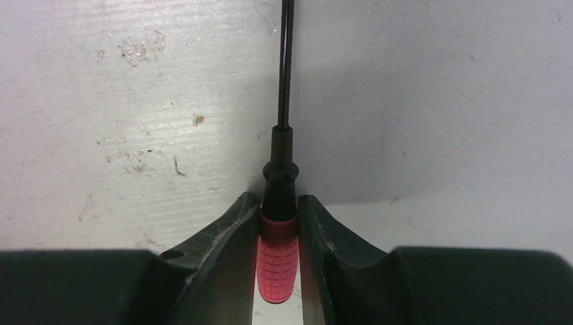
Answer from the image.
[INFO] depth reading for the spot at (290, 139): 12.6 cm.
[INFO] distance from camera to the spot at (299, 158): 13.9 cm.
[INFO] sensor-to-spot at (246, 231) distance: 9.8 cm.
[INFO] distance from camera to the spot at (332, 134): 13.3 cm.
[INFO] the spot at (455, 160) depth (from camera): 14.1 cm.
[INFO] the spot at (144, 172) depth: 14.2 cm.
